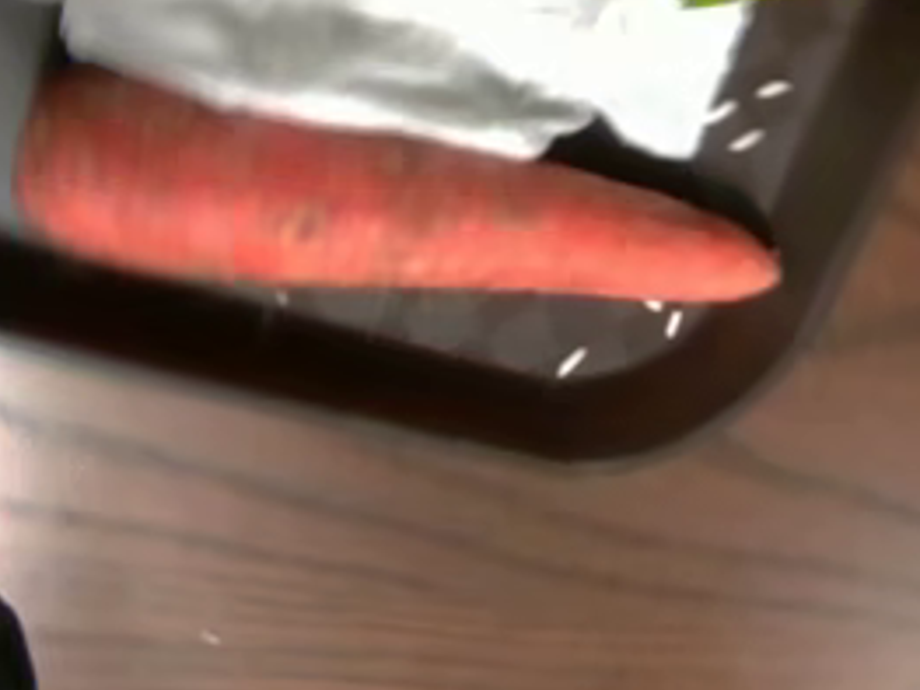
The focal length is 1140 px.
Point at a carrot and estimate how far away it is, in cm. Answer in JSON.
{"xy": [169, 187], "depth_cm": 16.8}
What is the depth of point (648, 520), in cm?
25.1
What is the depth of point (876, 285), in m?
0.255
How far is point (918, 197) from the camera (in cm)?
25.1
